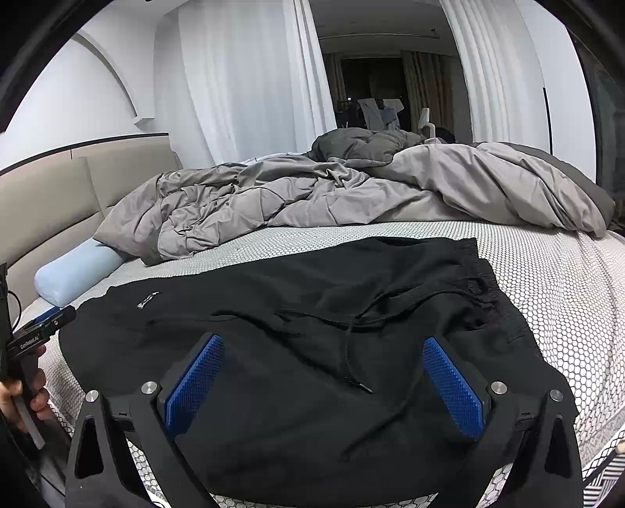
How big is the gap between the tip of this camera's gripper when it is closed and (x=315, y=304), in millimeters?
133

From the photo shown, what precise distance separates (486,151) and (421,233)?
1.002 ft

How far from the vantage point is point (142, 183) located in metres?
1.27

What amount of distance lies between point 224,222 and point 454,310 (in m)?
0.69

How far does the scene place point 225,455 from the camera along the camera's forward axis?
0.12 meters

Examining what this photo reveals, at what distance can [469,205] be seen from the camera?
49.1 cm

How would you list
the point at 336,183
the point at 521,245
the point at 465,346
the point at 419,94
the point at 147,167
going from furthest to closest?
1. the point at 419,94
2. the point at 147,167
3. the point at 336,183
4. the point at 521,245
5. the point at 465,346

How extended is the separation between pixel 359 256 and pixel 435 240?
12.8 cm

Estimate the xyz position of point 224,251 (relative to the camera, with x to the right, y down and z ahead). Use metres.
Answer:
(-0.271, -0.049, 0.624)

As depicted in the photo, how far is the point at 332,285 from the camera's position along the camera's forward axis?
321mm

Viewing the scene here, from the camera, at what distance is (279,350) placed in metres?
0.21

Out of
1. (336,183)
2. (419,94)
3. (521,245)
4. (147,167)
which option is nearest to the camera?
(521,245)

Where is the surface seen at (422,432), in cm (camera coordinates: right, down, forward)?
(6.1, 10.1, 11.3)

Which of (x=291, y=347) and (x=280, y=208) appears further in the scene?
(x=280, y=208)

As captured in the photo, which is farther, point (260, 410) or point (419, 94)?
point (419, 94)

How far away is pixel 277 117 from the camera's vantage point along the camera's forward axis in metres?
1.54

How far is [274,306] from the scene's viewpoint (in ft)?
0.93

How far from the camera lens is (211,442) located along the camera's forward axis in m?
0.13

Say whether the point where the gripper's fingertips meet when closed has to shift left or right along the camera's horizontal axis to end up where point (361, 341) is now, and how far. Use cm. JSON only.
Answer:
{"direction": "right", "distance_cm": 3.2}

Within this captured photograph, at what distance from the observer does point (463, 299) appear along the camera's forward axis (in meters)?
0.19

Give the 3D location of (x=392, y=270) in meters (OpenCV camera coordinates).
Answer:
(0.095, 0.002, 0.323)

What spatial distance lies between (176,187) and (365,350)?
39.21 inches

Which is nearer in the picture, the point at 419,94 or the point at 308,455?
the point at 308,455

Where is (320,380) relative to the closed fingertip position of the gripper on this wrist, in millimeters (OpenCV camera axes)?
(-3, 50, 43)

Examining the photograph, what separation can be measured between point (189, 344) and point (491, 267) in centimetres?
37.7

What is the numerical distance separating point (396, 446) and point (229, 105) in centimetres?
211.9

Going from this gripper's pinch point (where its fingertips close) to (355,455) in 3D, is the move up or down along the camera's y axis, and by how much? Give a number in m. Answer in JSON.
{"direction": "down", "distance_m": 0.075}
